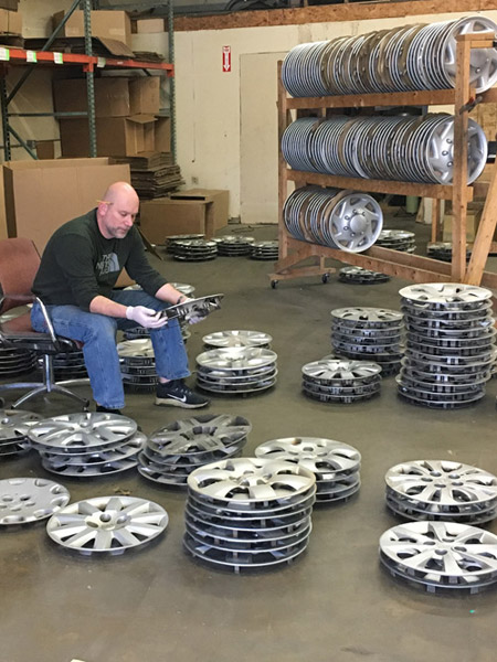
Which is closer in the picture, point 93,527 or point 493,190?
point 93,527

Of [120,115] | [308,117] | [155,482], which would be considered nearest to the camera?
[155,482]

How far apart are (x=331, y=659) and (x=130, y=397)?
2922mm

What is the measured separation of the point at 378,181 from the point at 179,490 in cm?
381

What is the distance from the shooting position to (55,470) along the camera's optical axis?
4219 mm

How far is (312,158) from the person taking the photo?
788cm

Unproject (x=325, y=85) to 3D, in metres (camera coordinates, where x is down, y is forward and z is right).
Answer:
(-2.22, 7.54, 0.69)

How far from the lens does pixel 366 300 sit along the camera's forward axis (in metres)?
7.92

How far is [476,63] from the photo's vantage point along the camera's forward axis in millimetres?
6309

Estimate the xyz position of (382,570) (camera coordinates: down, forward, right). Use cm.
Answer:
(95, 331, 53)

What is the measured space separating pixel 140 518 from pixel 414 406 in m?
2.18

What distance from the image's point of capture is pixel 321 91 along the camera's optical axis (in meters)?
7.69

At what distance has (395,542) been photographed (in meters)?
3.36

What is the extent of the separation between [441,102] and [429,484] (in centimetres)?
341

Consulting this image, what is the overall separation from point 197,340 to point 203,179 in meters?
7.30

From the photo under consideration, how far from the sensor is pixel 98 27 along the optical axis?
442 inches

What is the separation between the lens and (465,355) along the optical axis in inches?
199

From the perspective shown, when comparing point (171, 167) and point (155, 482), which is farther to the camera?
point (171, 167)

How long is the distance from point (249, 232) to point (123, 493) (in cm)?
860

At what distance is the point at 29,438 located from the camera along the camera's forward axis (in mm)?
4395

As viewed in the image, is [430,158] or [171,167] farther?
[171,167]

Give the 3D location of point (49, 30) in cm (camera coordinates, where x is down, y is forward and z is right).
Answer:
(-418, 1159, -277)

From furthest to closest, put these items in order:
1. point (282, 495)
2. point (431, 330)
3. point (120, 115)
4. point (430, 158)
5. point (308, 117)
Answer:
point (120, 115) > point (308, 117) > point (430, 158) > point (431, 330) > point (282, 495)
